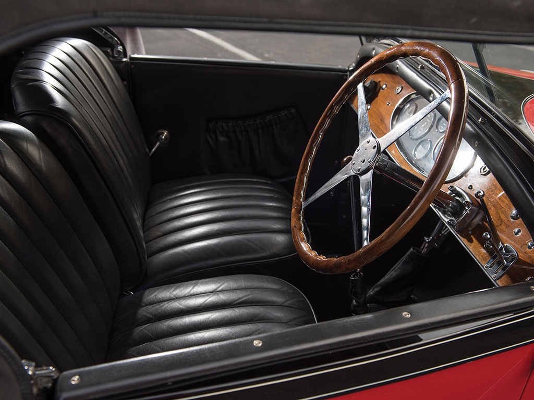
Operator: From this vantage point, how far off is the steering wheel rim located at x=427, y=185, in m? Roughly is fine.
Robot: The steering wheel rim located at x=427, y=185 sits about 1.19 metres away.
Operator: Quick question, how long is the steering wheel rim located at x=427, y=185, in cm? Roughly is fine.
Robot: close to 43 centimetres
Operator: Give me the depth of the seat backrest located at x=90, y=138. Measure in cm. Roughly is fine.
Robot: The depth is 138 centimetres.
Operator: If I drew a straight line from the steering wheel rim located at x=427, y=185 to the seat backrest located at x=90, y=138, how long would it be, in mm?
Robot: Roughly 615 millimetres in a straight line.
